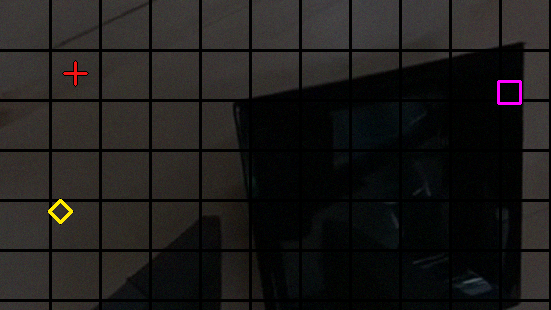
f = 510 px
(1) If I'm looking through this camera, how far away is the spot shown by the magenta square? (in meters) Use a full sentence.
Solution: The distance between the lens and the spot shown by the magenta square is 0.121 m.
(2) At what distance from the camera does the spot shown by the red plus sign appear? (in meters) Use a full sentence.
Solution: The picture puts the spot shown by the red plus sign at a depth of 0.103 m.
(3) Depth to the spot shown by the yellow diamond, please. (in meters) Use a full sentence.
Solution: In this image, the depth of the spot shown by the yellow diamond is roughly 0.109 m.
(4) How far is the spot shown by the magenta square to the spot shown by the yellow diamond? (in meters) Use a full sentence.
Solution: A straight line from the spot shown by the magenta square to the spot shown by the yellow diamond would be 0.104 m long.
